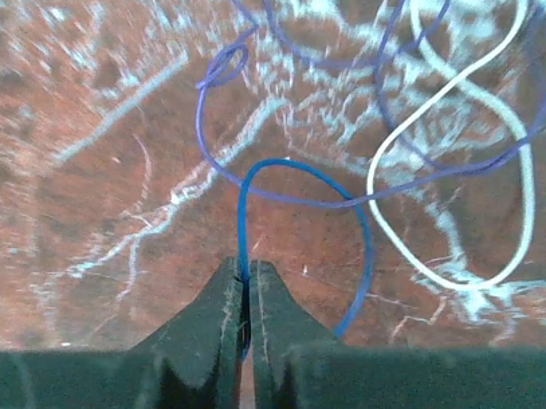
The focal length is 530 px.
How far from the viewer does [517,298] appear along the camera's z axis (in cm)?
21.3

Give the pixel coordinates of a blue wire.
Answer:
(243,209)

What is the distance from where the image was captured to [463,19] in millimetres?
212

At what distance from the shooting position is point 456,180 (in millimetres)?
211

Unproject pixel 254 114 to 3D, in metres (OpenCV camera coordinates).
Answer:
(-0.007, -0.035, 0.205)

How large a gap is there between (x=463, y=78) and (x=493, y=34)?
0.022 meters

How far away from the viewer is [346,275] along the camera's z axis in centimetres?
20.8

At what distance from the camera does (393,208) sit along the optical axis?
209 mm

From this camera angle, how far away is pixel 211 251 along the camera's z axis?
0.203 meters

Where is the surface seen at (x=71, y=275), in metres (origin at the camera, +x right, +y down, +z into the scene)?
(-0.077, 0.027, 0.199)

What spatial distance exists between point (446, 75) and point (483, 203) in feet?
0.173

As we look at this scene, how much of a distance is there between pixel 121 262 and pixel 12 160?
5.7 cm

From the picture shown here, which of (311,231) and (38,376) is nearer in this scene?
(38,376)

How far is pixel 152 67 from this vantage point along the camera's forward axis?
7.94 inches

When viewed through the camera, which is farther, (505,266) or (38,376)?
(505,266)

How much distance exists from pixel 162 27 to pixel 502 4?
13.5 cm

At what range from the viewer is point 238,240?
0.668 feet
